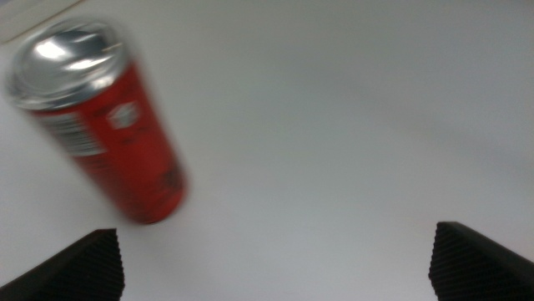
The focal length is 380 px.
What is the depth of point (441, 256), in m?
0.113
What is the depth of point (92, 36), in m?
0.199
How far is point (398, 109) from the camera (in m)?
0.336
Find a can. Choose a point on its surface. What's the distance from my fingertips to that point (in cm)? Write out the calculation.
Where the fingertips would meet: at (284, 254), depth ≈ 11.9 cm
Can: at (118, 135), depth ≈ 20.8 cm
Forward = object depth − fingertip depth = 20.8 − 11.9 = 8.9 cm
Right of the fingertips ≈ -8.6 cm
Down from the fingertips ≈ -4.2 cm
Distance = √(forward² + right² + down²) = √(8.9² + (-8.6)² + (-4.2)²) = 13.1 cm
